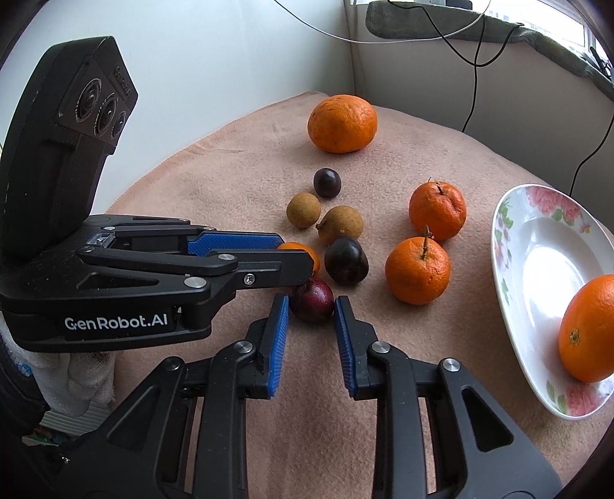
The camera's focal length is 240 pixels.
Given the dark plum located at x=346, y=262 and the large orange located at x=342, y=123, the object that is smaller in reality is the dark plum.
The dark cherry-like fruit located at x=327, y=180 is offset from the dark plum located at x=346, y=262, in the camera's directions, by 0 in left, 2 in up and 2 in forward.
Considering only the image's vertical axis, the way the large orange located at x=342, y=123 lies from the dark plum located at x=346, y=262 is up.
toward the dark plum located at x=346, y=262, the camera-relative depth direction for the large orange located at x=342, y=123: closer
